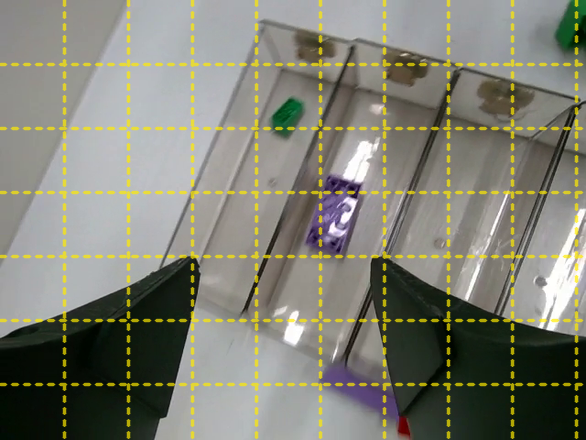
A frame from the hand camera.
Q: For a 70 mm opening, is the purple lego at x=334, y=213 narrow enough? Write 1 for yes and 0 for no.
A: 1
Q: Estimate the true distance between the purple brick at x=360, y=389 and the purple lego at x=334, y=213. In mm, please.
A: Around 139 mm.
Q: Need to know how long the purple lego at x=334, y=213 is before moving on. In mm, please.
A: Around 63 mm.
